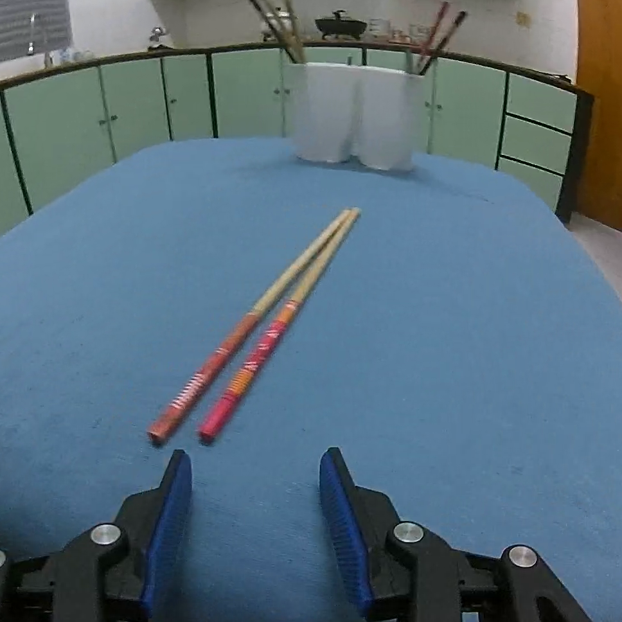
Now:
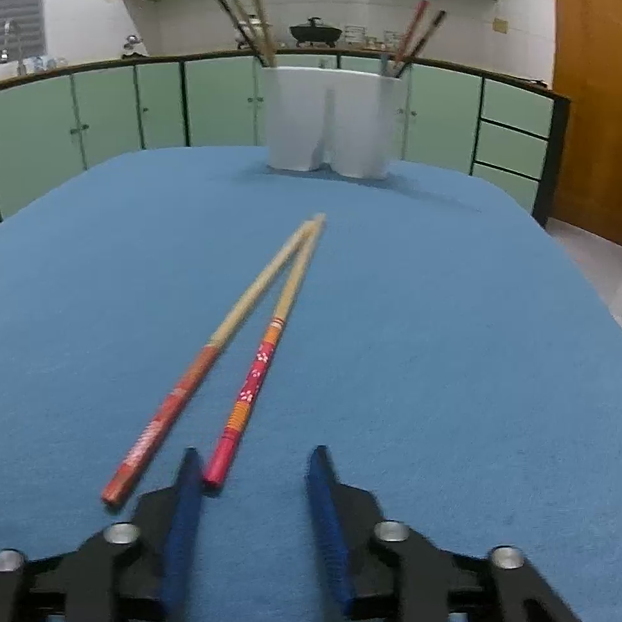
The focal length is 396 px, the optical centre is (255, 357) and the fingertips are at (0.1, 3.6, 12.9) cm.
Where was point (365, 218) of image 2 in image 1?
[391, 208]
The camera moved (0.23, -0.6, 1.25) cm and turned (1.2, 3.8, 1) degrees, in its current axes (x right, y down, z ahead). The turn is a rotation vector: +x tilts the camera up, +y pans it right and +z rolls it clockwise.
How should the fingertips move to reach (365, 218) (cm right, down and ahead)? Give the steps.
In image 1: (391, 208)
Lens distortion: too large to triangulate
Depth ≈ 30.0 cm
Right of the camera ≈ 9.0 cm
Down from the camera ≈ -11.3 cm
From the fingertips = (right, down, depth) - fingertips = (9.0, -11.3, 30.0) - (0.1, 3.6, 12.9) = (8.9, -14.9, 17.1) cm
Between the fingers? no
